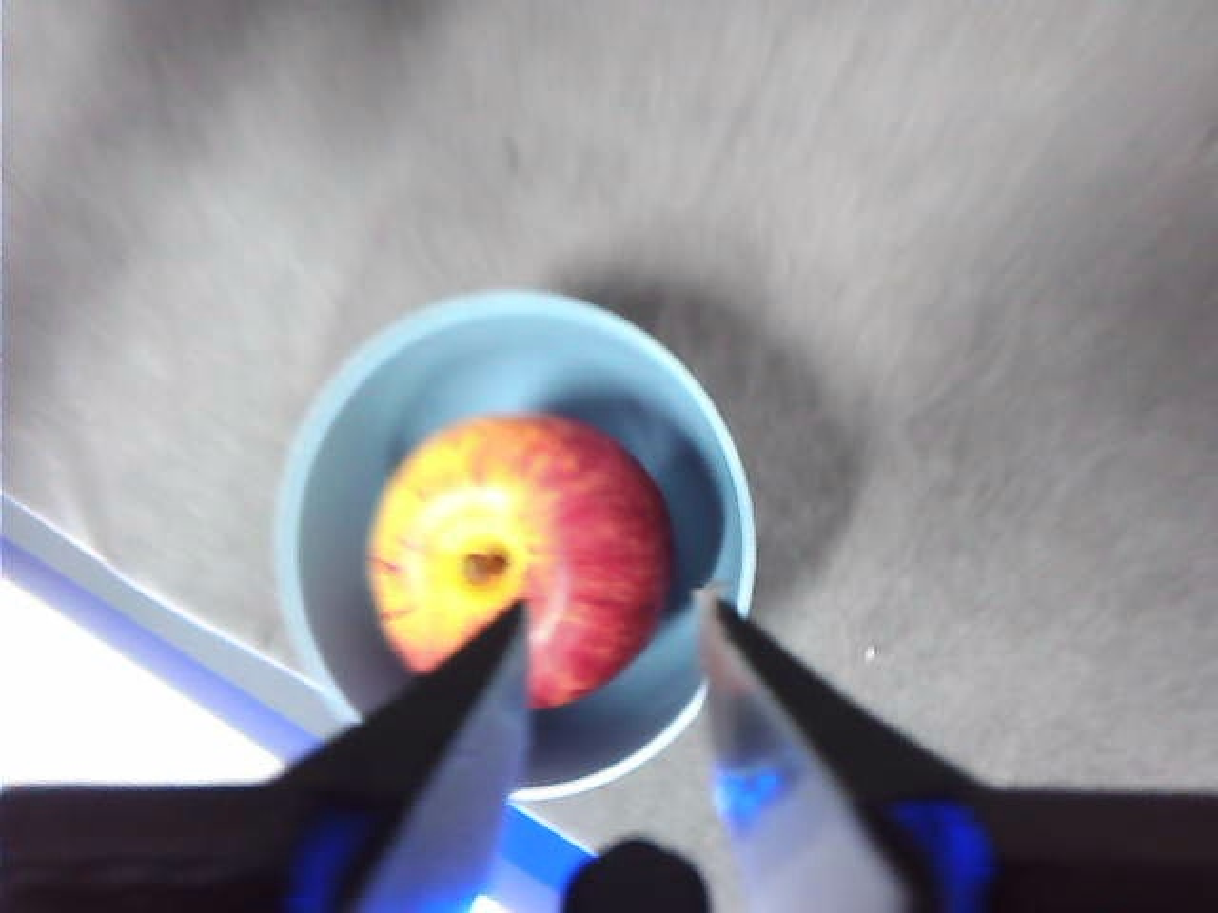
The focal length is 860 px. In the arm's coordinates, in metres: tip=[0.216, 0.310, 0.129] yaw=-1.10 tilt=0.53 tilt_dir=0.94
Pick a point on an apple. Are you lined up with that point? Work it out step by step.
Apple: at (530, 508)
Going straight down, the gripper lands at: (710, 588)
Offset right in the image ≈ -0.034 m
Offset up in the image ≈ 0.019 m
Image right, in the arm's axes = (cos(yaw), sin(yaw)) = (cos(-1.10), sin(-1.10)) = (0.454, -0.891)
Image up, in the arm's axes = (-sin(yaw), cos(yaw)) = (0.891, 0.454)
Move = offset right · image right + offset up · image up = -0.034 · (0.454, -0.891) + 0.019 · (0.891, 0.454) = (0.001, 0.039) m
New position = tip + move = (0.216, 0.310) + (0.001, 0.039) = (0.217, 0.349) m
Length of the move = √(0.001² + 0.039²) = 0.039 m
Lined up (within 0.02 m)? 0.039 ≥ 0.02, so no
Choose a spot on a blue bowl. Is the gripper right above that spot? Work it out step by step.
Blue bowl: at (480, 352)
Going straight down, the gripper lands at: (710, 588)
Offset right in the image ≈ -0.061 m
Offset up in the image ≈ 0.061 m
Image right, in the arm's axes = (cos(yaw), sin(yaw)) = (cos(-1.10), sin(-1.10)) = (0.454, -0.891)
Image up, in the arm's axes = (-sin(yaw), cos(yaw)) = (0.891, 0.454)
Move = offset right · image right + offset up · image up = -0.061 · (0.454, -0.891) + 0.061 · (0.891, 0.454) = (0.027, 0.082) m
New position = tip + move = (0.216, 0.310) + (0.027, 0.082) = (0.243, 0.392) m
Length of the move = √(0.027² + 0.082²) = 0.086 m
Lined up (within 0.02 m)? 0.086 ≥ 0.02, so no
